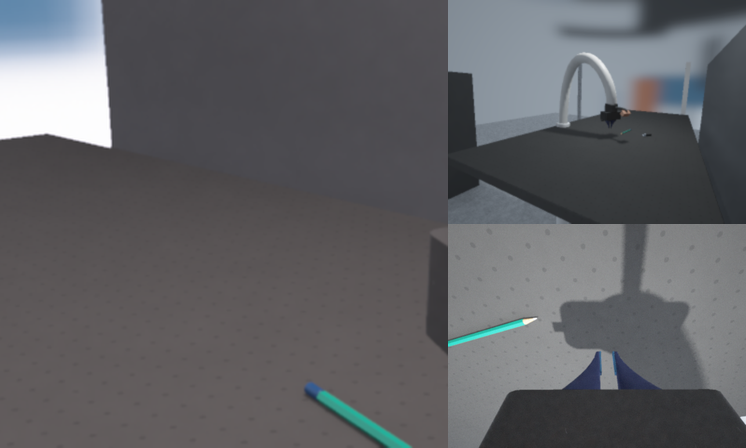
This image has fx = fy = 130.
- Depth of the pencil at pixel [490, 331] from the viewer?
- The pencil at pixel [490, 331] sits about 15.5 centimeters away.
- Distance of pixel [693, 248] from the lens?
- It's roughly 10.9 centimeters from the lens.
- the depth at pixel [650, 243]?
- I'd say 10.7 centimeters.
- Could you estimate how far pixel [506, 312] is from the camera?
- The camera is 14.7 centimeters from pixel [506, 312].
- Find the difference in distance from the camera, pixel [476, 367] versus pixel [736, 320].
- 5.6 centimeters farther.
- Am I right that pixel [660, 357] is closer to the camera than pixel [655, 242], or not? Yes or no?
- no
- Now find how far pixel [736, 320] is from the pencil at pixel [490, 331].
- roughly 28.1 centimeters
